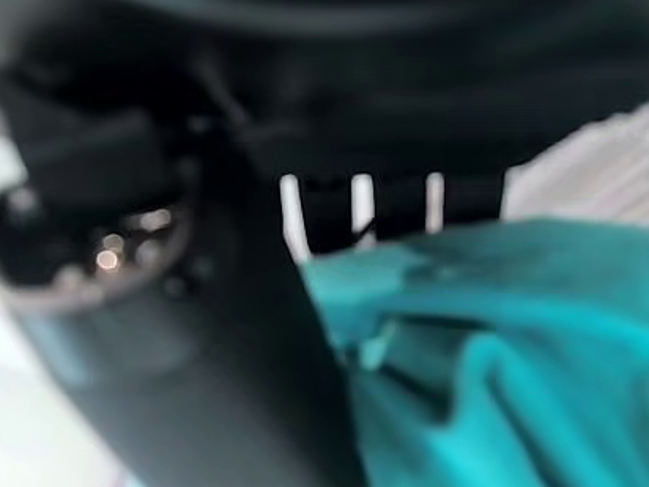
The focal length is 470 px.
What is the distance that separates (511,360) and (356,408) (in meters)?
0.030

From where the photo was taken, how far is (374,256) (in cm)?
10.6

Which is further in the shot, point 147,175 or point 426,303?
point 426,303

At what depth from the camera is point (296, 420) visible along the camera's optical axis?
0.062m

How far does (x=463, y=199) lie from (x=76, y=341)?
8.5cm

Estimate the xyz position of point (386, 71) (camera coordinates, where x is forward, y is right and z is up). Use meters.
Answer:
(0.056, 0.007, 0.019)

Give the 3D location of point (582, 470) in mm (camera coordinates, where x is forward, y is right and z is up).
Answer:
(78, 47, -41)

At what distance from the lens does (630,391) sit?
8.1 cm

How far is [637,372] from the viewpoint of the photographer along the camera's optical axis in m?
0.081

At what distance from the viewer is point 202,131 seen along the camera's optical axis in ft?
0.201

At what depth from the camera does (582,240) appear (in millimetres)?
93

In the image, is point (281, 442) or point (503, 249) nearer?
point (281, 442)

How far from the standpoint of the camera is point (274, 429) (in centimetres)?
6.1

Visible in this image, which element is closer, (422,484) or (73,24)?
(73,24)

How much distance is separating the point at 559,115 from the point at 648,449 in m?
0.064

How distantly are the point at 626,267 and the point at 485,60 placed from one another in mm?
57

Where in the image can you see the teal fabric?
(600,427)

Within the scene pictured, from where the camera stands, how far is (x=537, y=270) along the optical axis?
0.091 m
